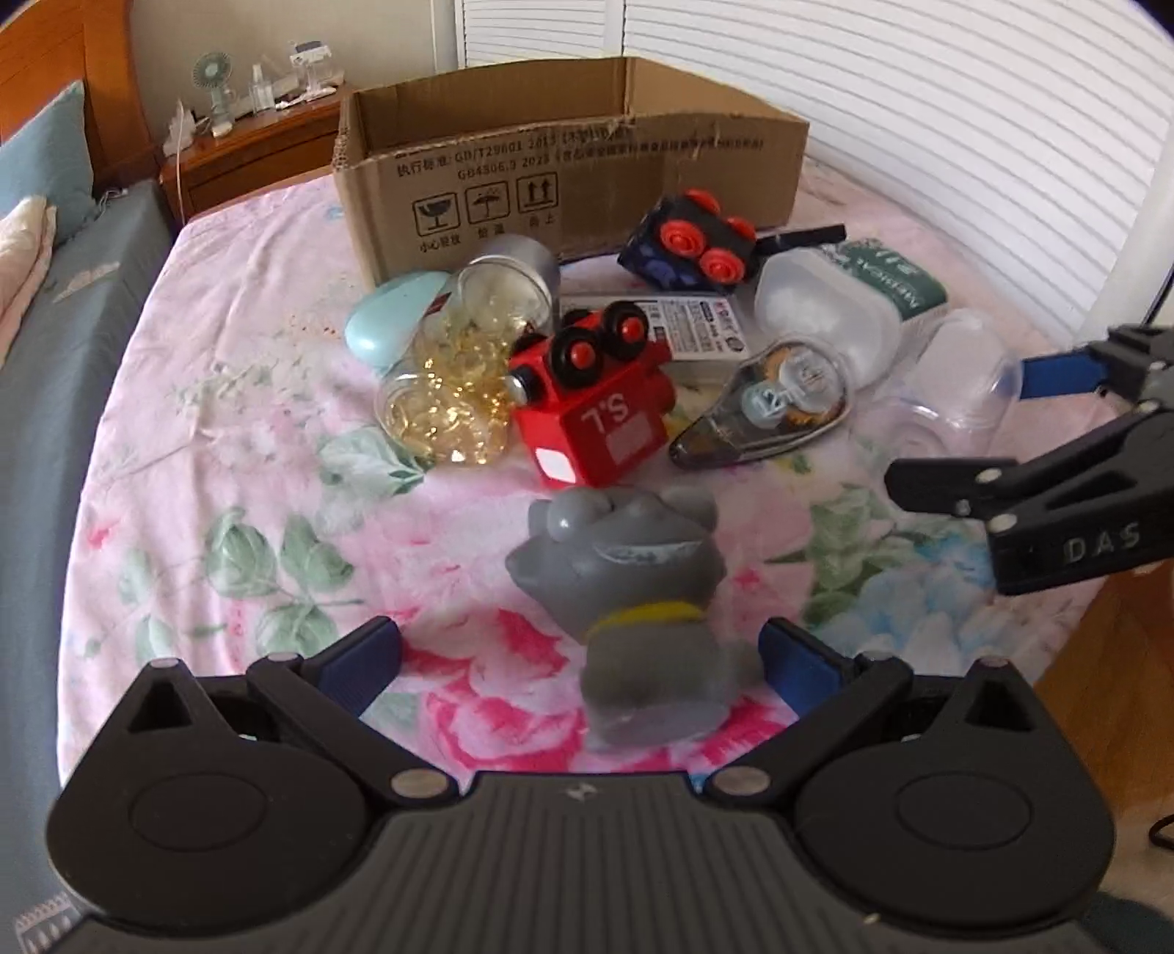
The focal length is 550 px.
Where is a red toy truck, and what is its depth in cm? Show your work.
Pixel: (593, 392)
Edge pixels: (562, 327), (633, 467)
Span in pixels = sqrt((633 - 562)^2 + (467 - 327)^2) = 157 px
Actual span: about 4.8 cm
Distance from the camera = focal length * actual span / span in pixels = 550 * 4.8 / 157 = 16.8 cm
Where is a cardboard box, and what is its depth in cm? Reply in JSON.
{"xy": [560, 153], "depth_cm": 21.8}
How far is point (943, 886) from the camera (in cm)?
3.5
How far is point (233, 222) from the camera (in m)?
0.33
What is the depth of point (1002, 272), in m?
0.39
